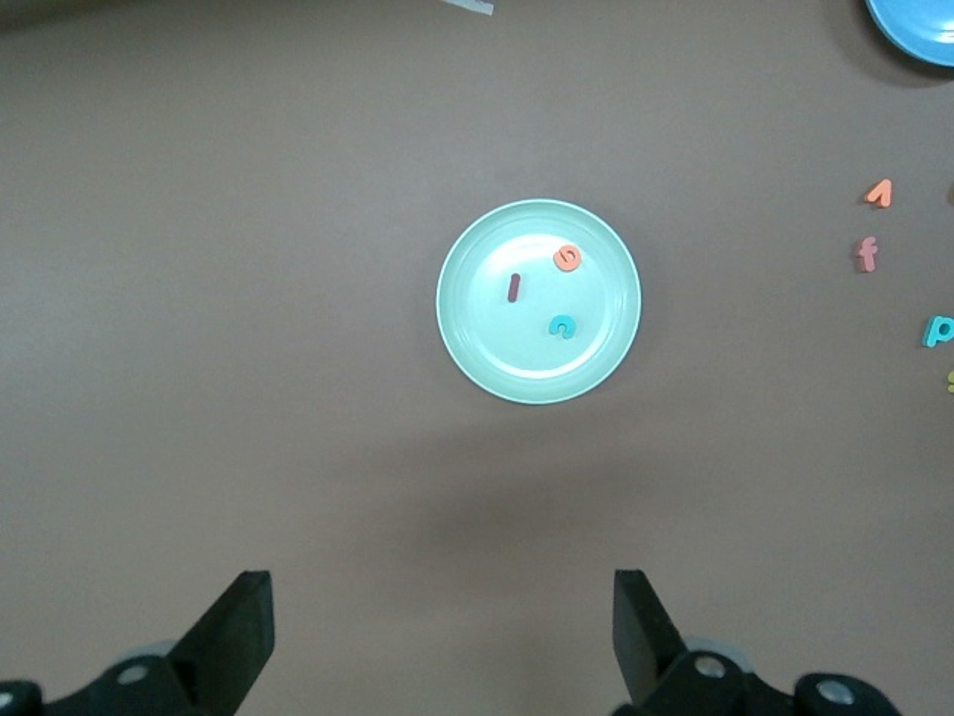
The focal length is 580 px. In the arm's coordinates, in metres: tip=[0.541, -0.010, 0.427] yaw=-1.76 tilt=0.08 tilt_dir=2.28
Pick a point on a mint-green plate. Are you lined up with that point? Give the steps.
Mint-green plate: at (517, 349)
Spot straight below the gripper: (492, 362)
Offset right in the picture: about 0.025 m
Offset up in the picture: about 0.012 m
Picture right, in the arm's axes = (cos(yaw), sin(yaw)) = (cos(-1.76), sin(-1.76)) = (-0.188, -0.982)
Picture up, in the arm's axes = (-sin(yaw), cos(yaw)) = (0.982, -0.188)
Move = offset right * picture right + offset up * picture up = 0.025 * (-0.188, -0.982) + 0.012 * (0.982, -0.188) = (0.007, -0.027) m
Target = tip + move = (0.541, -0.010) + (0.007, -0.027) = (0.548, -0.037) m
Distance to move = sqrt(0.007^2 + (-0.027)^2) = 0.028 m
Lined up (within 0.02 m)? 0.028 >= 0.02, so no
